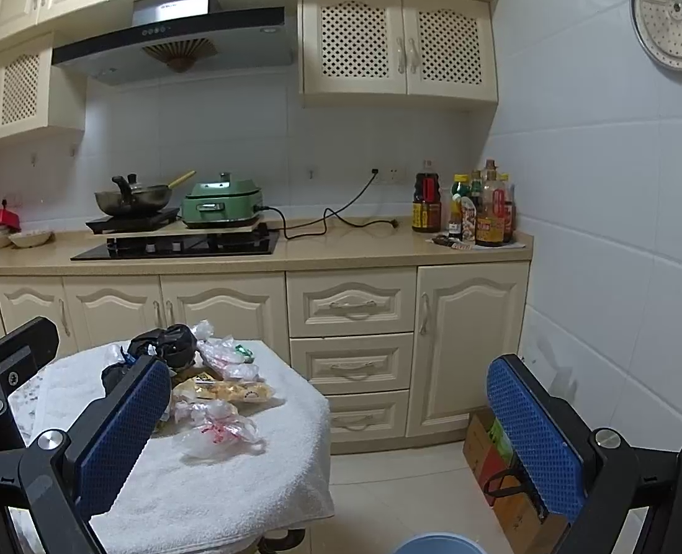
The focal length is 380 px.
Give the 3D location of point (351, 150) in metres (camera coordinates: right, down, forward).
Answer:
(0.044, -0.503, 1.473)

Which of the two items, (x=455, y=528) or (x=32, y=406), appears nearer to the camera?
(x=32, y=406)

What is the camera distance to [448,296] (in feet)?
3.621

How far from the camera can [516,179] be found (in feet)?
3.727

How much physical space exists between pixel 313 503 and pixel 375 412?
869mm

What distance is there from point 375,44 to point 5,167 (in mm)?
1816

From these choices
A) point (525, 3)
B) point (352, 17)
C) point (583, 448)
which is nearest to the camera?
point (583, 448)

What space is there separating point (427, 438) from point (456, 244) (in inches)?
27.27

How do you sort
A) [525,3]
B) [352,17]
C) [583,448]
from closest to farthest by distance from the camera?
1. [583,448]
2. [525,3]
3. [352,17]

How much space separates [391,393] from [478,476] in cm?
42.5

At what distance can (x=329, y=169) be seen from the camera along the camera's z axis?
1.485 meters

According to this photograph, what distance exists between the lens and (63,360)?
0.573 meters

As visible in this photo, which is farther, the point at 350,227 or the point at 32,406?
the point at 350,227

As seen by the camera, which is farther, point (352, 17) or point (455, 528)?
point (352, 17)

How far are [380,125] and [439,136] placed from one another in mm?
256

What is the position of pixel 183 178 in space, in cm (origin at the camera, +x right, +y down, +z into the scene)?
(-63.8, -39.5, 143.0)

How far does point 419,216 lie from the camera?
4.519ft

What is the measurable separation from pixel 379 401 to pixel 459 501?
437 millimetres

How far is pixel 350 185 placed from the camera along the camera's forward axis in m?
1.506

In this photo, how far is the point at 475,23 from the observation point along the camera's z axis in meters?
1.088

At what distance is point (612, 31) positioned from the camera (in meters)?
0.566

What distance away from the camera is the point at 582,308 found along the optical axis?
0.849 m

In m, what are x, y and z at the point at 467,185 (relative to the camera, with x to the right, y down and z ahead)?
(0.417, -0.295, 1.185)
